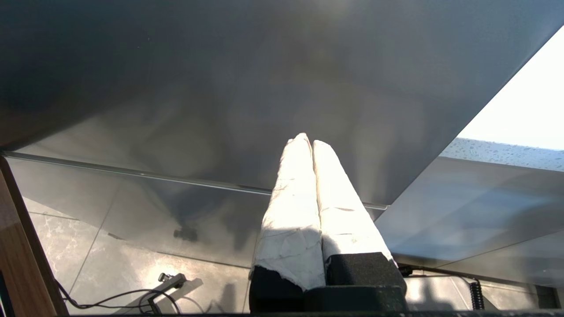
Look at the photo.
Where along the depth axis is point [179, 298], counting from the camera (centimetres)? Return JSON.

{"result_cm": 94.9}

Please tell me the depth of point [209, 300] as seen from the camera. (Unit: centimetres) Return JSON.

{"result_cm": 95.6}

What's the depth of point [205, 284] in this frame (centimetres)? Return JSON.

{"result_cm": 97.5}

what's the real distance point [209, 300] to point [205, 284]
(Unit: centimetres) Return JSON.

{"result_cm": 5.3}

